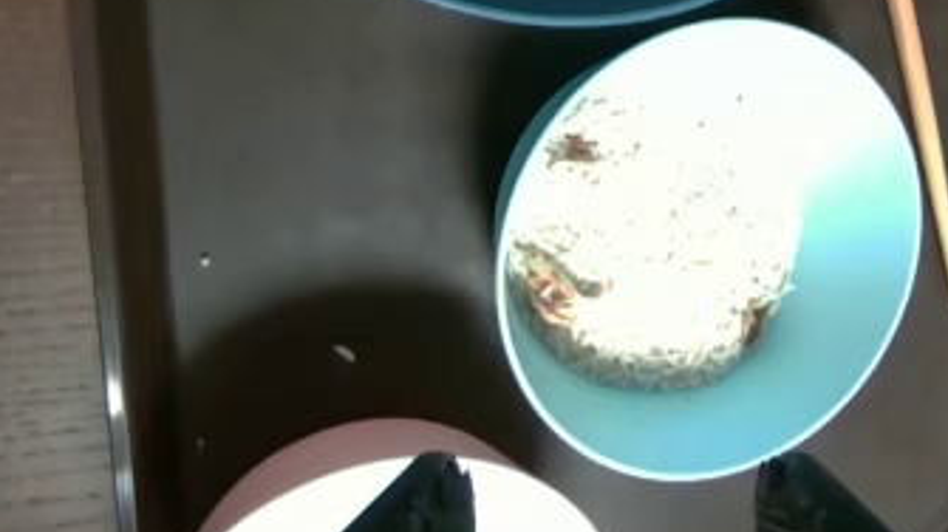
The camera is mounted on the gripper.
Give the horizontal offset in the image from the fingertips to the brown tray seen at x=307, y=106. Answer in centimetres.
Maybe 7.5 centimetres to the left.
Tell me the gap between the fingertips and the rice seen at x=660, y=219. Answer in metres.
0.169 metres.
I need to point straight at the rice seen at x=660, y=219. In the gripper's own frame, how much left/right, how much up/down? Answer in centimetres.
It's 1.6 centimetres to the right and 5.5 centimetres down in the gripper's frame.
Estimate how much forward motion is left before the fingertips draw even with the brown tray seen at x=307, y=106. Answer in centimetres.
Approximately 14.5 centimetres.
